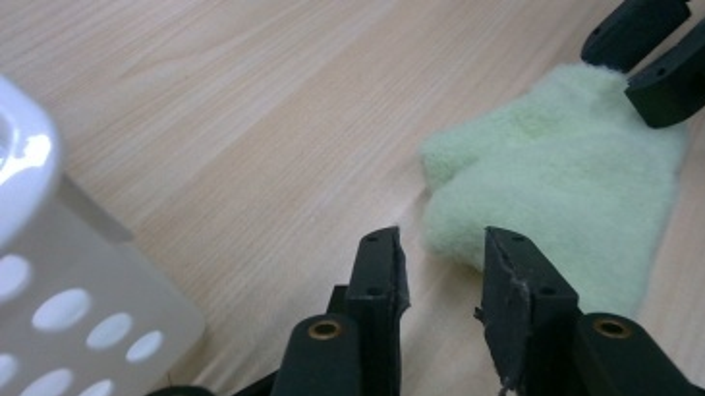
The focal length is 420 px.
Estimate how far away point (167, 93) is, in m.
0.182
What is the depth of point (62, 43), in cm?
19.9
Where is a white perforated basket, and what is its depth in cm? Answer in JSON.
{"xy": [101, 325], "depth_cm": 8.8}
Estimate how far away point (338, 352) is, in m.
0.062
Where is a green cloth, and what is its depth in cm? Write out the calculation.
Position in the image: (555, 169)
Edges: (431, 135), (667, 214)
Span in the image = √((667 − 431)² + (214 − 135)²) = 249 px
Physical span ≈ 8.0 cm
Depth = focal length × physical span ÷ span in the image = 420 × 8.0 ÷ 249 = 13.5 cm
